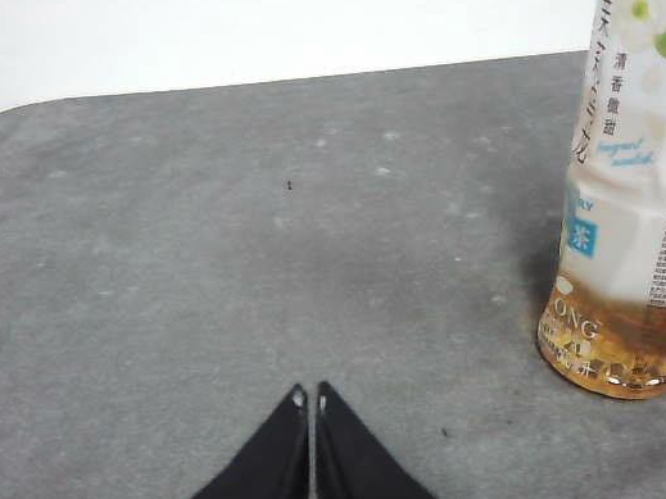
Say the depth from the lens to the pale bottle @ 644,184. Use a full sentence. The pale bottle @ 644,184 sits 0.222 meters from the camera.
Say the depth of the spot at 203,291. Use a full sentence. The spot at 203,291 sits 0.374 meters from the camera.
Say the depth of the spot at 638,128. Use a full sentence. The spot at 638,128 sits 0.214 meters from the camera.
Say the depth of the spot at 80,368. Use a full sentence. The spot at 80,368 sits 0.321 meters from the camera.
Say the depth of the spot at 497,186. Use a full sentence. The spot at 497,186 sits 0.462 meters from the camera.
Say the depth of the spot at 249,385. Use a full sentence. The spot at 249,385 sits 0.300 meters from the camera.
